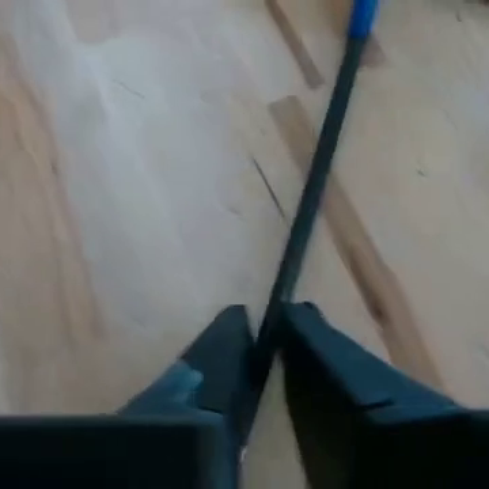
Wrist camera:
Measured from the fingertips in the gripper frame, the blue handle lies 24 mm right, 68 mm up and 33 mm forward.
